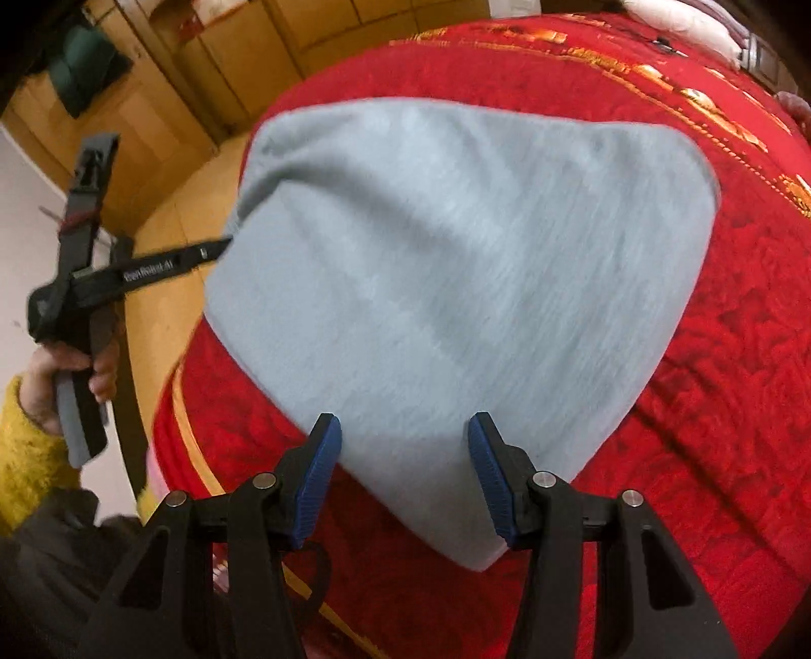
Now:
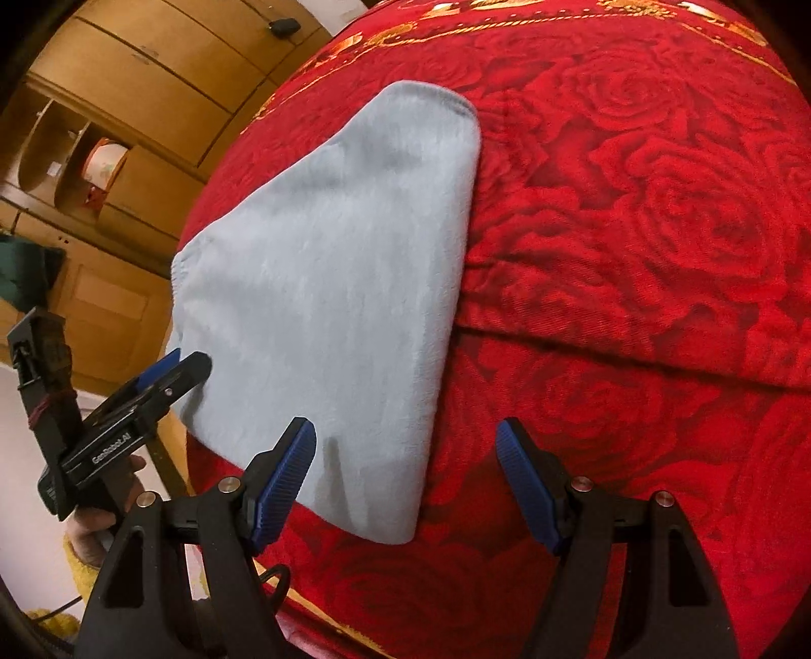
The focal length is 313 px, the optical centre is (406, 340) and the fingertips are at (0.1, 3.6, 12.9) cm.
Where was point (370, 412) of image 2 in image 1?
[540, 430]
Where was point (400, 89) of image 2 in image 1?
[683, 146]
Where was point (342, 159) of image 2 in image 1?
[589, 153]
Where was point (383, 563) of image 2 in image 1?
[437, 583]
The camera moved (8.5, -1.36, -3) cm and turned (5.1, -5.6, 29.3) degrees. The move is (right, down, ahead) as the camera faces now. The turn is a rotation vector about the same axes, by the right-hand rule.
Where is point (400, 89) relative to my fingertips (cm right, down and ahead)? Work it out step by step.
In image 1: (683, 146)
Lens distortion: too large to triangulate
Estimated depth ≈ 11.8 cm
Right of the camera ≈ -0.3 cm
Down from the camera ≈ -12.4 cm
From the fingertips = (right, down, depth) − fingertips = (-0.3, -12.4, 11.8) − (0.1, 3.6, 12.9) = (-0.4, -16.0, -1.1) cm
Between the fingers? no
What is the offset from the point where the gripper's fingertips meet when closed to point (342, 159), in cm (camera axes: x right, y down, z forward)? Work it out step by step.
In image 1: (589, 153)
Lens distortion: too large to triangulate
Estimated depth ≈ 15.2 cm
Right of the camera ≈ -3.6 cm
Down from the camera ≈ -10.1 cm
From the fingertips = (right, down, depth) − fingertips = (-3.6, -10.1, 15.2) − (0.1, 3.6, 12.9) = (-3.7, -13.7, 2.3) cm
Between the fingers? no
